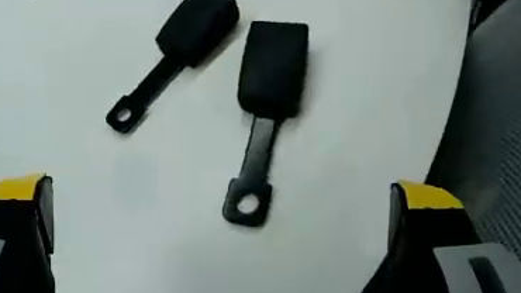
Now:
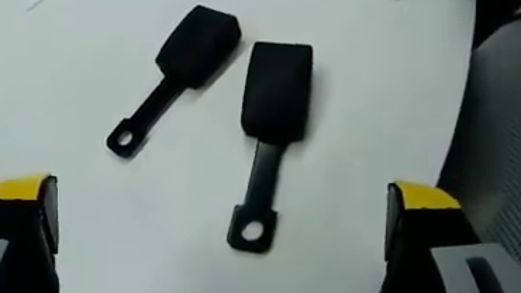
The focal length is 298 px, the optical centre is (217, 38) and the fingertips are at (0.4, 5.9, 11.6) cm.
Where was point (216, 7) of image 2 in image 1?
out of view
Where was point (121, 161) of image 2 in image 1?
[120, 137]
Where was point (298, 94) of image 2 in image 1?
[293, 71]
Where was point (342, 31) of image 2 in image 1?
[340, 15]
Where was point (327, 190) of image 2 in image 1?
[322, 167]
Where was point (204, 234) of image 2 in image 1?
[200, 210]
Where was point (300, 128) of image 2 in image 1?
[296, 105]
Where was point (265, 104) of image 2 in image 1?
[261, 81]
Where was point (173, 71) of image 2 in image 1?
[173, 50]
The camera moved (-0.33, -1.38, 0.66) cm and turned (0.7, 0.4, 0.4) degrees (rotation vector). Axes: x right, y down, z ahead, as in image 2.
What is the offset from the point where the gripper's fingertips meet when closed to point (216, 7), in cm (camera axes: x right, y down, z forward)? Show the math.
In image 1: out of view, so can't triangulate
Depth by eye ≈ 31.3 cm
Right of the camera = (x - centre x) · depth / focal length = (216 - 217) · 31.3 / 298 = -0.1 cm
Down from the camera = (y - centre y) · depth / focal length = (7 - 38) · 31.3 / 298 = -3.3 cm
Offset = (right, down, depth) - fingertips = (-0.1, -3.3, 31.3) - (0.4, 5.9, 11.6) = (-0.5, -9.2, 19.7) cm
Between the fingers? no
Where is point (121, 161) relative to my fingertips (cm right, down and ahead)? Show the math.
In image 1: (120, 137)
Lens distortion: too large to triangulate
Depth by eye ≈ 20.6 cm
Right of the camera ≈ -7.4 cm
Down from the camera ≈ 9.4 cm
Offset = (right, down, depth) - fingertips = (-7.4, 9.4, 20.6) - (0.4, 5.9, 11.6) = (-7.8, 3.5, 9.0) cm
Between the fingers? no
